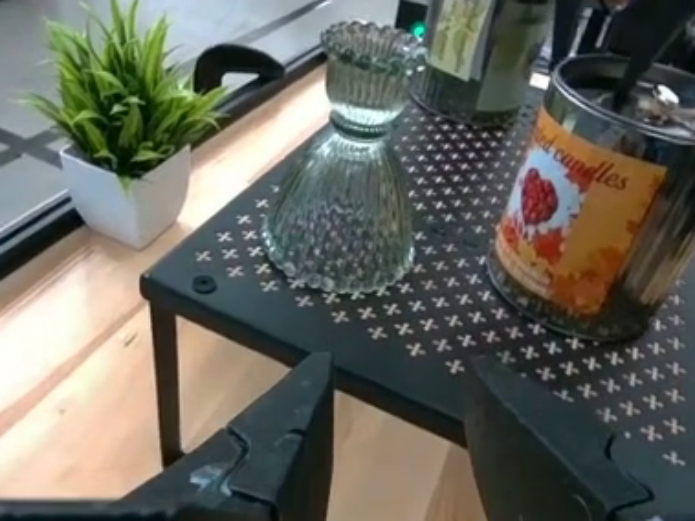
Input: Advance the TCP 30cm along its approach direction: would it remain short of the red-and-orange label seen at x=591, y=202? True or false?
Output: false
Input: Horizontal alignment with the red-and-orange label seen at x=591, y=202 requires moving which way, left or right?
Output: Right, no doubt.
